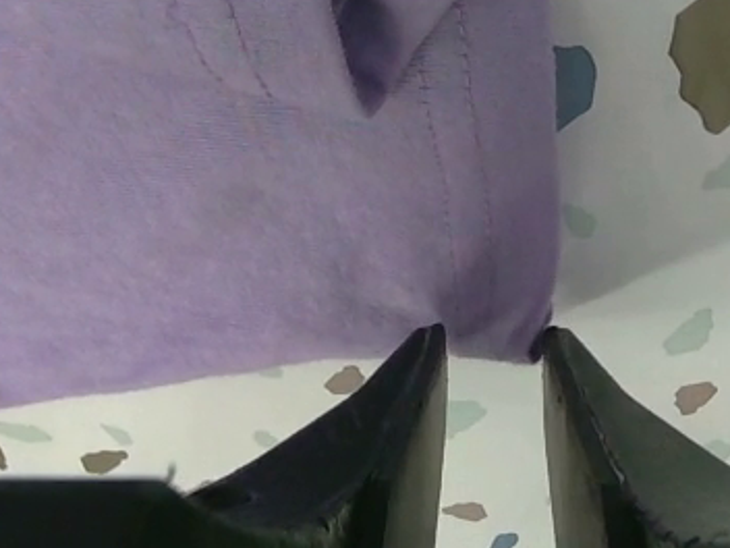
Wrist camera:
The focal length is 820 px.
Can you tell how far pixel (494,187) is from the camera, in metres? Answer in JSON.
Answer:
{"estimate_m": 0.131}
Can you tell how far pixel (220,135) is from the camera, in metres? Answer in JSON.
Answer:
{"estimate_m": 0.132}
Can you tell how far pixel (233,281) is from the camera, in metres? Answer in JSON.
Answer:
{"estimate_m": 0.154}
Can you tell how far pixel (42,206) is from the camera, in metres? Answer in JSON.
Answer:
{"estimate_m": 0.146}
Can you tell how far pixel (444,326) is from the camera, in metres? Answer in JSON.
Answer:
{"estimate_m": 0.153}
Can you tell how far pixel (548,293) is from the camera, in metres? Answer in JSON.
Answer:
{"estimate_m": 0.147}
